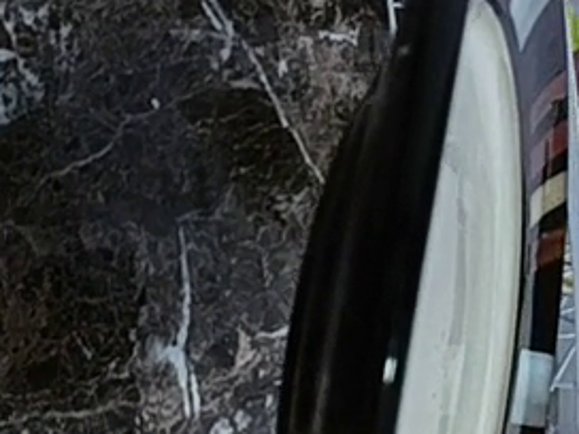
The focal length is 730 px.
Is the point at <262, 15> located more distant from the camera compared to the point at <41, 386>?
yes
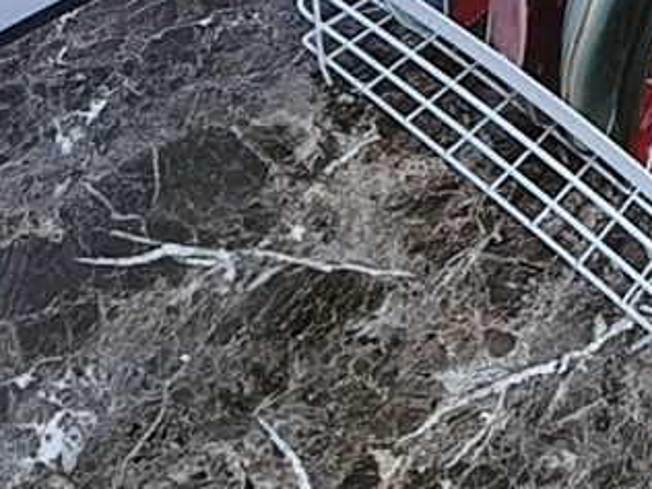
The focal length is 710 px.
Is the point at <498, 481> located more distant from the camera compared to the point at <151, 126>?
no
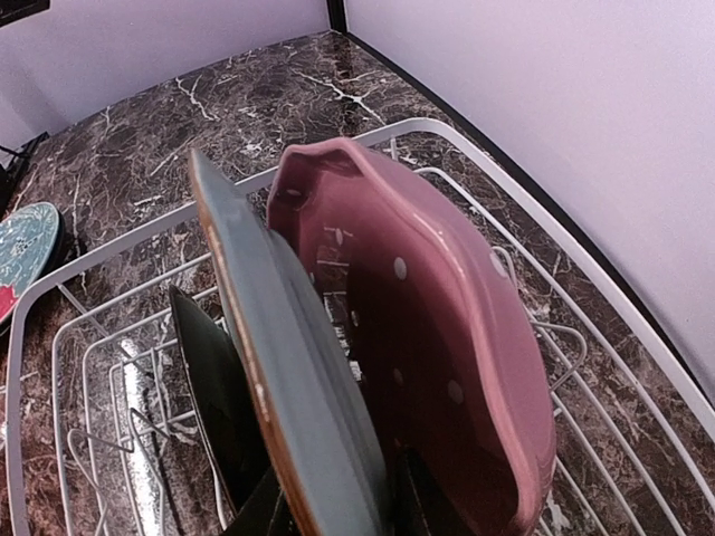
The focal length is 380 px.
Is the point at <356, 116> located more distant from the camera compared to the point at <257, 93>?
no
